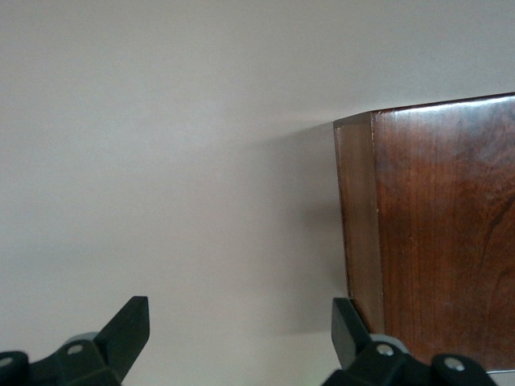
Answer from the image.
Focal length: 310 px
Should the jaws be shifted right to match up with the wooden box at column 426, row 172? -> Yes.
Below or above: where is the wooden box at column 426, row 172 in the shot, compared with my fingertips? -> Above.
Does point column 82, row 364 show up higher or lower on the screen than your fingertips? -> Lower.
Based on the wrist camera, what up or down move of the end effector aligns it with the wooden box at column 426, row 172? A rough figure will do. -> Up: 73 millimeters.
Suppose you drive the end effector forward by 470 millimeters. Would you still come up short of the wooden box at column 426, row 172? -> No.
